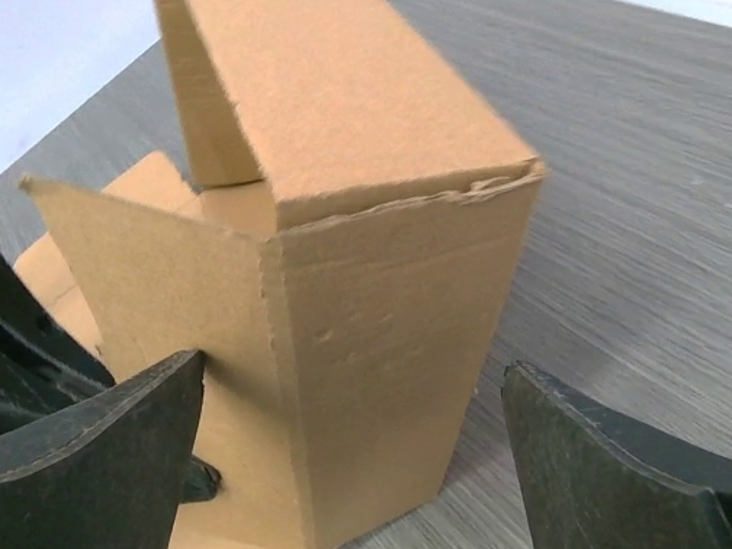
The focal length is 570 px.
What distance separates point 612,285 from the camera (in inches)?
10.97

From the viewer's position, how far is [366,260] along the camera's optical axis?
0.131m

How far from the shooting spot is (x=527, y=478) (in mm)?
126

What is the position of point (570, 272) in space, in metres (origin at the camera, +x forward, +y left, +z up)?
(0.290, -0.104, 0.001)

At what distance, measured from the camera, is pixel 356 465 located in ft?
0.633

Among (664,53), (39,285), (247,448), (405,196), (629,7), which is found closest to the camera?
(405,196)

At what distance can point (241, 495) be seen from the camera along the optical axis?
0.665ft

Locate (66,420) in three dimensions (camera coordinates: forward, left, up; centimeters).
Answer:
(9.4, 5.1, -2.5)

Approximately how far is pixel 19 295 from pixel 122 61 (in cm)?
49.0

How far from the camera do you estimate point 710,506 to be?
61 millimetres

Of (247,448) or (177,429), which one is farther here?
(247,448)

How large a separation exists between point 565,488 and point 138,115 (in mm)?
531

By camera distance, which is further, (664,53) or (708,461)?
(664,53)

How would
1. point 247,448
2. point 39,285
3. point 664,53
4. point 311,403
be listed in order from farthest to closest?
1. point 39,285
2. point 664,53
3. point 247,448
4. point 311,403

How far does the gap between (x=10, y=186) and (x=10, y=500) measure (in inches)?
22.70

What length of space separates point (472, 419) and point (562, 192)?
5.45 inches

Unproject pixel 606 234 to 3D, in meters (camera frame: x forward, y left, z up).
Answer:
(0.295, -0.124, 0.021)

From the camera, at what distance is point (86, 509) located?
85 millimetres

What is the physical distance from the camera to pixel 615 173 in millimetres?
313

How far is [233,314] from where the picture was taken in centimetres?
13.7

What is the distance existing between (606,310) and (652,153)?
0.100 meters

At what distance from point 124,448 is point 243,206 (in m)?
0.312

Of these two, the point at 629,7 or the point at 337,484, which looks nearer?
the point at 337,484
